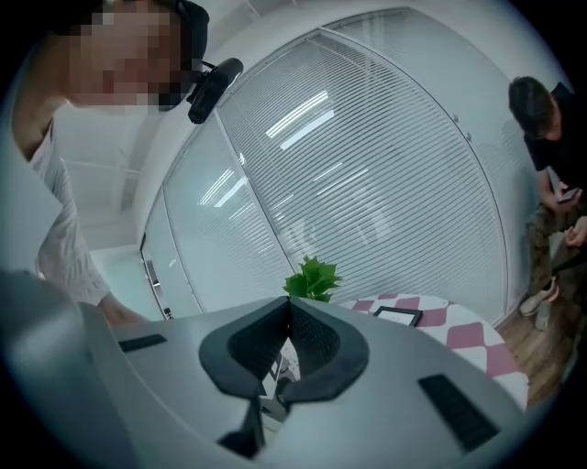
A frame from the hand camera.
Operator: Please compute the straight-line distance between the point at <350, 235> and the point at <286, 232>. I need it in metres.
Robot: 0.311 metres
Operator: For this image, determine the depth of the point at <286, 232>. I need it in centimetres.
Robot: 70.1 centimetres
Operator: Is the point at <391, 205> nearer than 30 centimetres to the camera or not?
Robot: No
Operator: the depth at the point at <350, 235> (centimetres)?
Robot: 58.9 centimetres
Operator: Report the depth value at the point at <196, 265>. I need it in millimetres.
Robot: 1037 millimetres
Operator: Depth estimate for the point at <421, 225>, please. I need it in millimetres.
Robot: 467 millimetres
